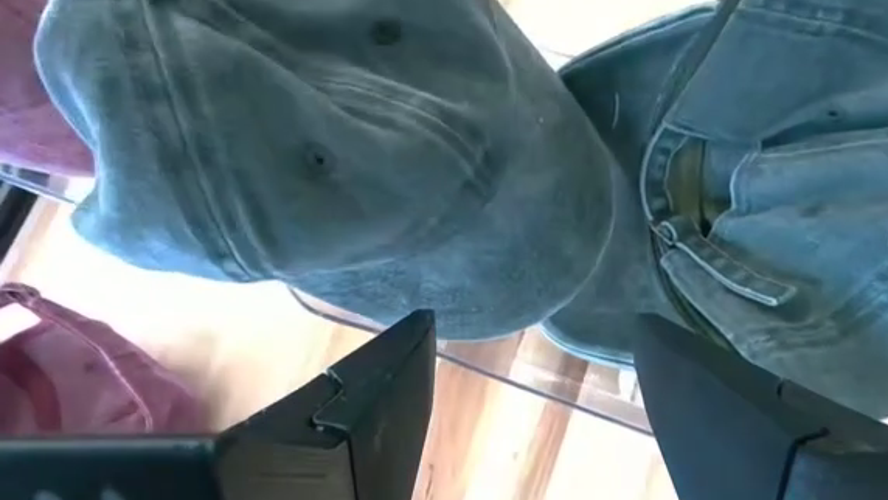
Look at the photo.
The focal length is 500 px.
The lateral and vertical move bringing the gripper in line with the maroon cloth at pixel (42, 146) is 29.6 cm left and 1.1 cm up.
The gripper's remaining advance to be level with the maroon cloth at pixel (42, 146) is 21.6 cm.
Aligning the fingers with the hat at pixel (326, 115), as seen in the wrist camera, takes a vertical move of 4.3 cm up.
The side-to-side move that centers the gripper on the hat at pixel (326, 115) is 5.9 cm left.
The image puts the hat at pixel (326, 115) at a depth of 14.2 cm.
